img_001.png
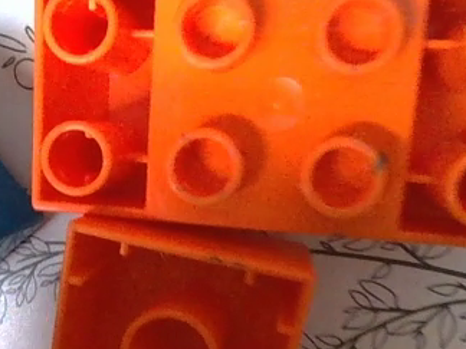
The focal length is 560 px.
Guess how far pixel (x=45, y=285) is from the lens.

From where the picture was taken, pixel (x=45, y=285) is about 0.094 meters away.

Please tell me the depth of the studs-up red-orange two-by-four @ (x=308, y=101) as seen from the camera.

The picture puts the studs-up red-orange two-by-four @ (x=308, y=101) at a depth of 0.069 meters.

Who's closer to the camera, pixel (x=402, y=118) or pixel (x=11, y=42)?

Between pixel (x=402, y=118) and pixel (x=11, y=42), the one closer to the camera is pixel (x=402, y=118).

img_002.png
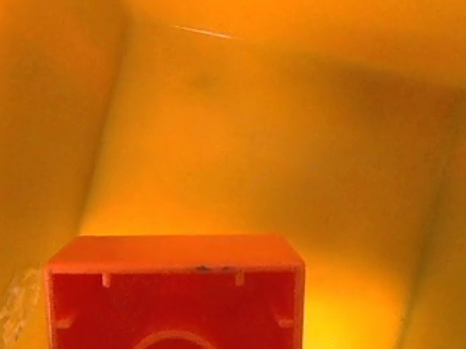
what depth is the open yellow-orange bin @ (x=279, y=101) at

Seen from the camera, the open yellow-orange bin @ (x=279, y=101) lies at a depth of 0.167 meters.

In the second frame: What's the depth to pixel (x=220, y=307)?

By my estimate, pixel (x=220, y=307) is 0.064 meters from the camera.

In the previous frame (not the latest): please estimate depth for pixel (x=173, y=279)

Looking through the camera, pixel (x=173, y=279) is about 0.079 meters away.

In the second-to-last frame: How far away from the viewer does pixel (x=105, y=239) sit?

Pixel (x=105, y=239) sits 0.074 meters from the camera.

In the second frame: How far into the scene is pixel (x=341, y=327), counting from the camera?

The camera sees pixel (x=341, y=327) at a depth of 0.160 meters.

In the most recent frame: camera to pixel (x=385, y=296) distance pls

By my estimate, pixel (x=385, y=296) is 0.160 meters from the camera.

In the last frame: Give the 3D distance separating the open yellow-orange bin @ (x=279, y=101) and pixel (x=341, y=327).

From the open yellow-orange bin @ (x=279, y=101) to pixel (x=341, y=327) it is 0.067 meters.

